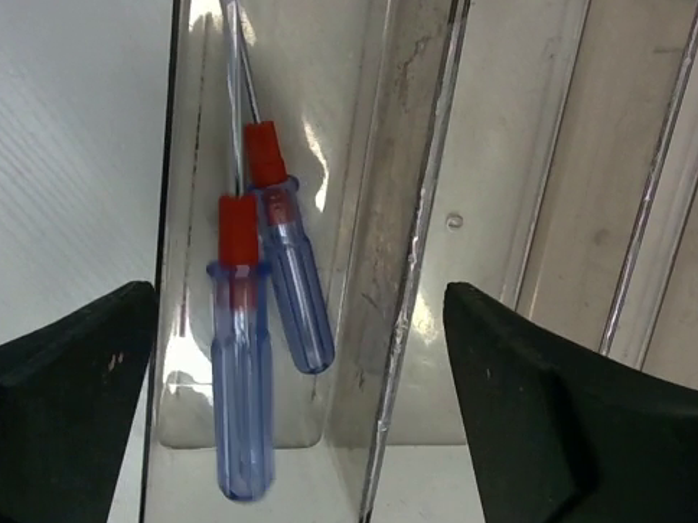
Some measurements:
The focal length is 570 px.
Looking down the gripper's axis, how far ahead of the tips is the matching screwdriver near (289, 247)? 48 mm
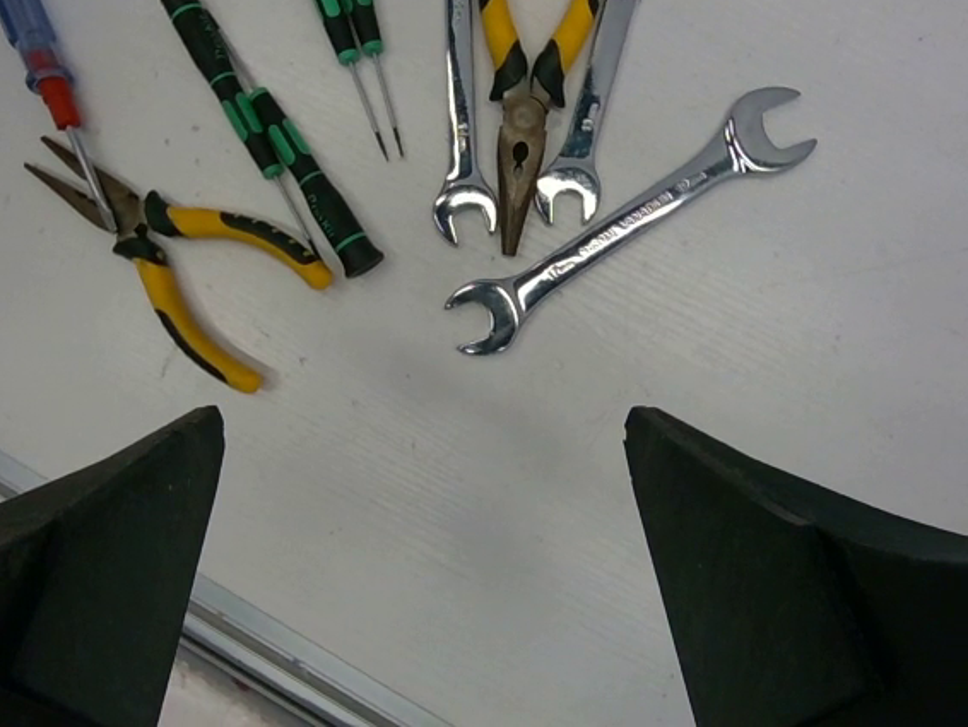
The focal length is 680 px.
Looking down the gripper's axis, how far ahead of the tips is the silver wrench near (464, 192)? 162 mm
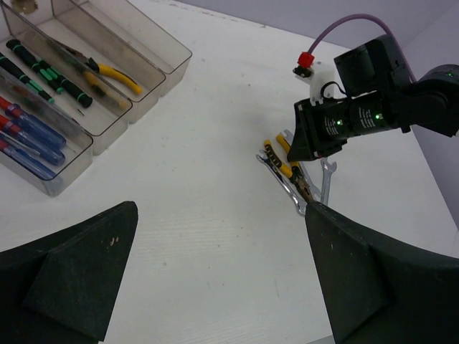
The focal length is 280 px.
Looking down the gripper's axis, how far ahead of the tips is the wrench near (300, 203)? 204 mm
